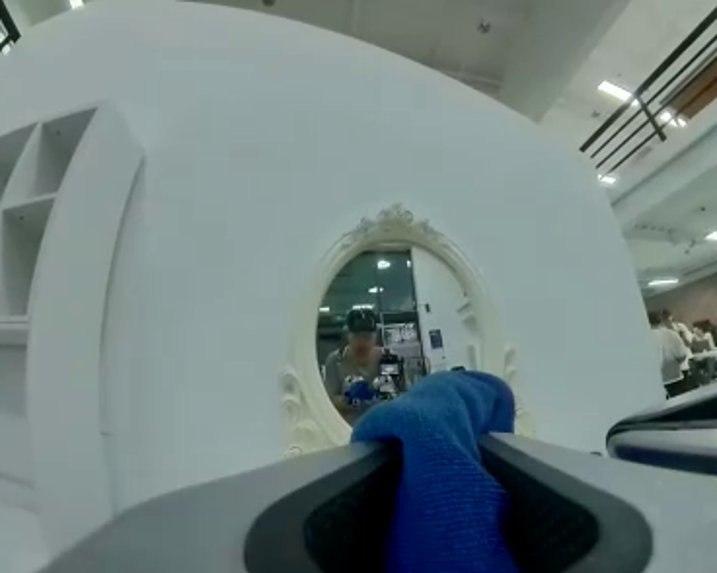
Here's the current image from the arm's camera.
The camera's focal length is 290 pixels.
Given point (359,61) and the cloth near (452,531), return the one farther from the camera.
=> Point (359,61).
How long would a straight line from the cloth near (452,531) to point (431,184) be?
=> ~106.3 cm.
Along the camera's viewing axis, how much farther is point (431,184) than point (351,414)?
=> ~21.8 cm.
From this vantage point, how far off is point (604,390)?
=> ~78.2 cm.
